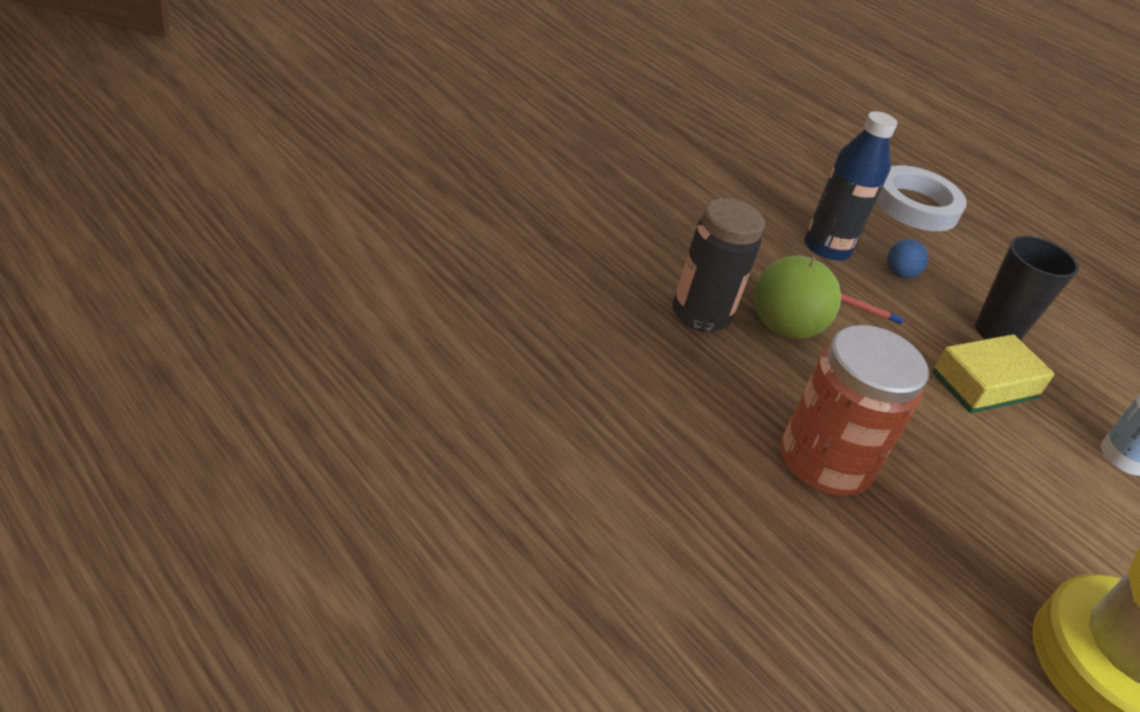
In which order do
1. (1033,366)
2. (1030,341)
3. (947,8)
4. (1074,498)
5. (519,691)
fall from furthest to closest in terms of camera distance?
(947,8)
(1030,341)
(1033,366)
(1074,498)
(519,691)

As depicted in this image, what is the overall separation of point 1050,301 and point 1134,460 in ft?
0.569

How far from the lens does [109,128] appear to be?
1012mm

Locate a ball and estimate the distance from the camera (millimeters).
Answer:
(907, 258), 1038 millimeters

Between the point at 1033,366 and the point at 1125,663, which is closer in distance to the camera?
the point at 1125,663

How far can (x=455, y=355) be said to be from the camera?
33.35 inches

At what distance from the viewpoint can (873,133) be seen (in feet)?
3.225

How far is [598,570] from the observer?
0.703 metres

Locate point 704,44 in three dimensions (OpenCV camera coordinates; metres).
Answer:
(0.204, -0.471, 1.454)

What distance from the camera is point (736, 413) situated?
855 mm

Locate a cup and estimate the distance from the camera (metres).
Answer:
(1024, 287), 0.949 metres

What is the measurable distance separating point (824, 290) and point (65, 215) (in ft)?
2.327

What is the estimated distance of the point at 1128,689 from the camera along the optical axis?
0.665m

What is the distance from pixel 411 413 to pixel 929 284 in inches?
24.06

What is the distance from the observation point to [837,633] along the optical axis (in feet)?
2.295

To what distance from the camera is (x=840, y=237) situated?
104.9 centimetres

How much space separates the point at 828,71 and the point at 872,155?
20.68 inches

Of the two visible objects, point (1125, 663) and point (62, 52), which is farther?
point (62, 52)

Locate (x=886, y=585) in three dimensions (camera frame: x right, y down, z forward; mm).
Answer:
(243, 176, 741)
